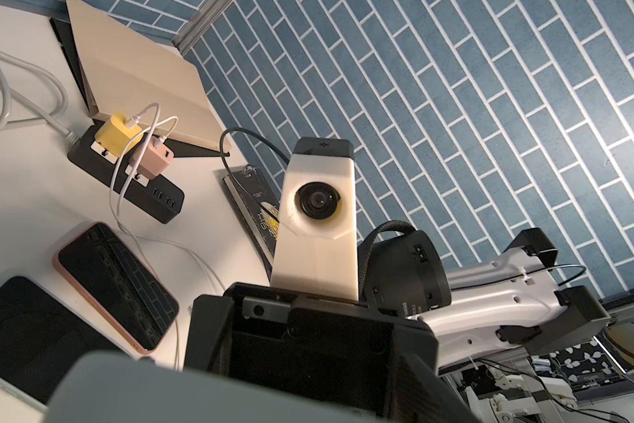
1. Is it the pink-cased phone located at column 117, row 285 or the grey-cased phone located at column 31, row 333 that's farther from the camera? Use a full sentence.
Given the pink-cased phone located at column 117, row 285 and the grey-cased phone located at column 31, row 333, the farther one from the lens is the pink-cased phone.
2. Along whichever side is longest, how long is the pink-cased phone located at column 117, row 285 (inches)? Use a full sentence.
Measured along its longest side, the pink-cased phone located at column 117, row 285 is about 5.7 inches.
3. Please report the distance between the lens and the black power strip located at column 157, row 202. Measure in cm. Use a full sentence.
The range from the camera to the black power strip located at column 157, row 202 is 44.2 centimetres.
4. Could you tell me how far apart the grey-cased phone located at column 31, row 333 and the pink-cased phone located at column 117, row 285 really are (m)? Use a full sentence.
The distance from the grey-cased phone located at column 31, row 333 to the pink-cased phone located at column 117, row 285 is 0.088 metres.
